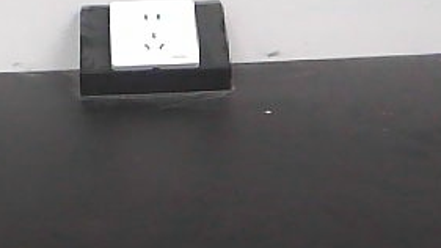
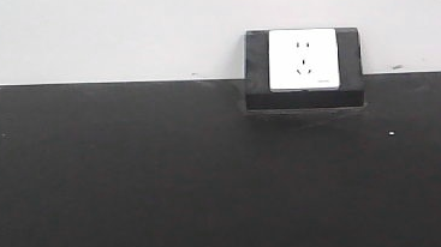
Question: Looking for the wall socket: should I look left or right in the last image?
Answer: right

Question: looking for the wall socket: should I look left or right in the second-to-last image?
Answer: left

